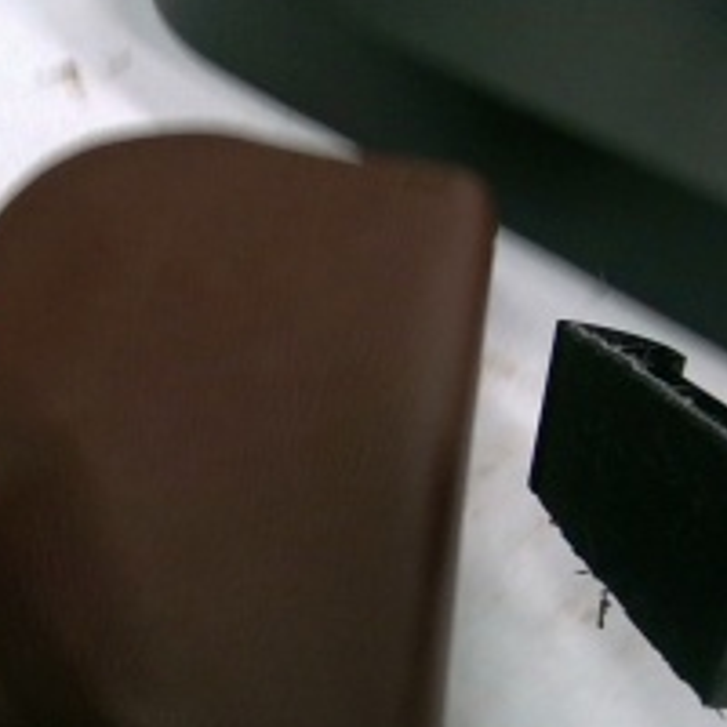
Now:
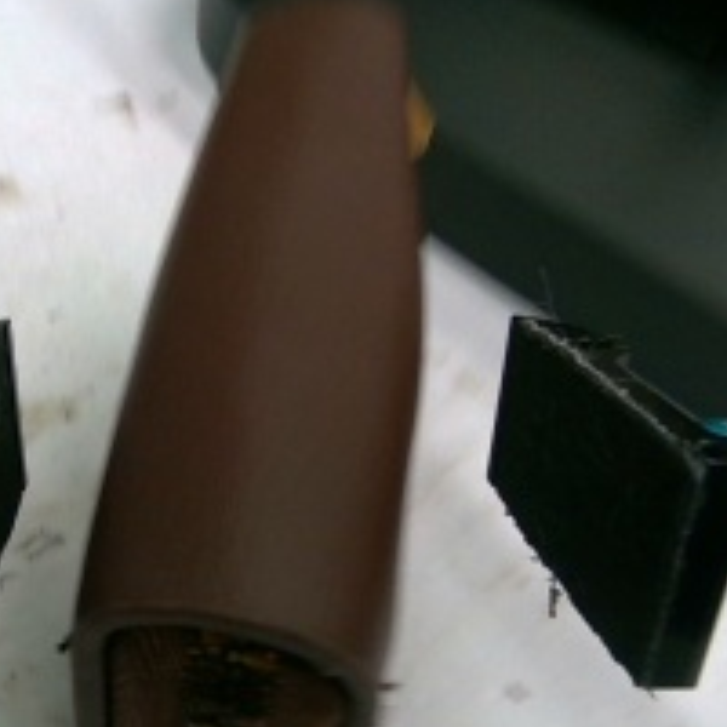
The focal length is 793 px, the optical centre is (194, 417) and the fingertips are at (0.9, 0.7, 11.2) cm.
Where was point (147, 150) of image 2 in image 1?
[97, 122]
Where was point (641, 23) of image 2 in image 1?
out of view
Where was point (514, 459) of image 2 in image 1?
[560, 467]
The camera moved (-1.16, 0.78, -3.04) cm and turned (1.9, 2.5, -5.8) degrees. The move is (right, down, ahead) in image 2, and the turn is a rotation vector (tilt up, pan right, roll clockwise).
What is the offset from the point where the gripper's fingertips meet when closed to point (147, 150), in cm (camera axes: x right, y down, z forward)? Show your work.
Match in image 1: (97, 122)
Lens distortion: small
With the camera's turn undone = (97, 122) rotated by (-1.9, -2.5, 5.8) degrees = (92, 140)
Parallax in x = 92 - 147 = -55 px
Pixels from centre = 92 - 194 = -102 px
Depth = (focal length * move right - pixels from centre * move ahead) / parallax = (793 * (-1.16) - (-102) * (-3.04)) / (-55) = (-919.88 - 310.08) / (-55) = -1229.96 / (-55) = 22.4 cm
Right of the camera = (x - centre x) * depth / focal length = (147 - 194) * 22.4 / 793 = -1.3 cm
Down from the camera = (y - centre y) * depth / focal length = (150 - 417) * 22.4 / 793 = -7.5 cm
From the fingertips = (right, down, depth) - fingertips = (-1.3, -7.5, 22.4) - (0.9, 0.7, 11.2) = (-2.2, -8.2, 11.2) cm
Is that point where the fingertips would close? no
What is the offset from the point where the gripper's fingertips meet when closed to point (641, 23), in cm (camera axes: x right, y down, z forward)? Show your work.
Match in image 1: out of view, so can't triangulate
Depth ~ 26.8 cm
Right of the camera ~ 15.3 cm
Down from the camera ~ -13.5 cm
From the fingertips = (right, down, depth) - fingertips = (15.3, -13.5, 26.8) - (0.9, 0.7, 11.2) = (14.4, -14.2, 15.6) cm
Is that point where the fingertips would close? no
